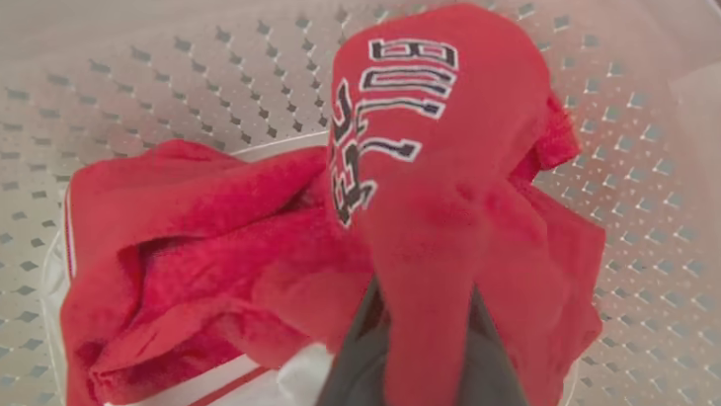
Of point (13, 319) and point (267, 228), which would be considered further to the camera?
point (13, 319)

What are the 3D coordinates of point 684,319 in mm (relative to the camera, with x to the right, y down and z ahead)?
(125, 45, 169)

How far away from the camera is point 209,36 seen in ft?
0.53

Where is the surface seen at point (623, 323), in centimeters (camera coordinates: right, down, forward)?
(12.0, 5.5, 20.5)

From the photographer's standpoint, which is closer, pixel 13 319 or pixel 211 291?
pixel 211 291

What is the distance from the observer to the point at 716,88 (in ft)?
0.45

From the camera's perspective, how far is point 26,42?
14.9 centimetres

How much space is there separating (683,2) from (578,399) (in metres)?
0.20

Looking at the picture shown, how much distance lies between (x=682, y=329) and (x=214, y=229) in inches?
7.02

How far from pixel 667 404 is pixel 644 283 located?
5.1cm

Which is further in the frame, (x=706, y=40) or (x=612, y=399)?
(x=612, y=399)

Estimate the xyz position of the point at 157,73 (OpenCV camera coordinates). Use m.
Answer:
(-0.067, -0.043, 0.175)

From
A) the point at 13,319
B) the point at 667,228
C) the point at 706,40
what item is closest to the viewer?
the point at 706,40

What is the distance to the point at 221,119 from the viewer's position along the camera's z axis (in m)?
0.21

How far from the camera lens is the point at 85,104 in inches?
7.13

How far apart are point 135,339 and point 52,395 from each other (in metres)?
0.09

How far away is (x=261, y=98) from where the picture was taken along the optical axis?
202mm

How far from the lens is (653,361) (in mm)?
188

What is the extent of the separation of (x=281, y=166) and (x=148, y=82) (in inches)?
2.01

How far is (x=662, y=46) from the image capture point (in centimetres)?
14.5

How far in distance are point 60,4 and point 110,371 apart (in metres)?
0.12

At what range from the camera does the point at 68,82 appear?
0.553ft

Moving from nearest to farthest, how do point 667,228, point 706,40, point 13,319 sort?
1. point 706,40
2. point 667,228
3. point 13,319
